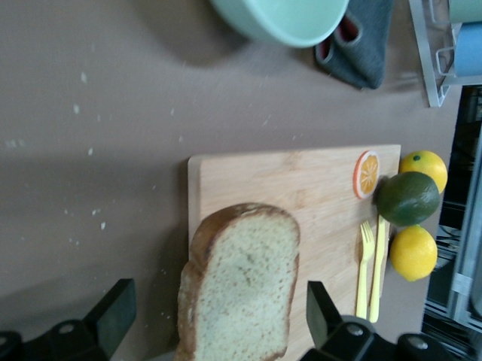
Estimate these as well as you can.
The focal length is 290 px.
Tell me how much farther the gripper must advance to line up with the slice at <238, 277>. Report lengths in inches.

2 inches ahead.

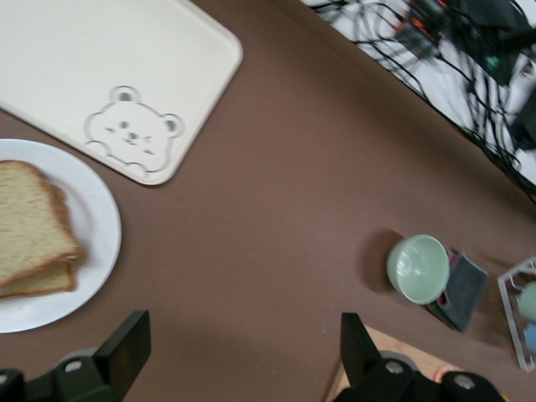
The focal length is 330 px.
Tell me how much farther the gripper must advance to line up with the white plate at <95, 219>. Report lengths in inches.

10 inches ahead.

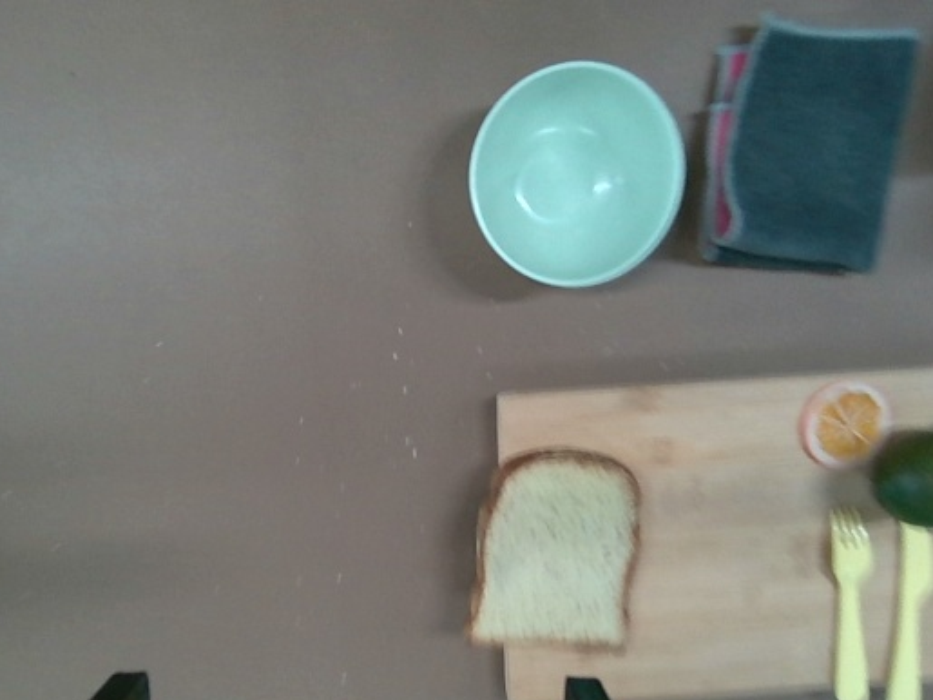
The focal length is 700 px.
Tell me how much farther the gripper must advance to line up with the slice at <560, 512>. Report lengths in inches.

12 inches ahead.

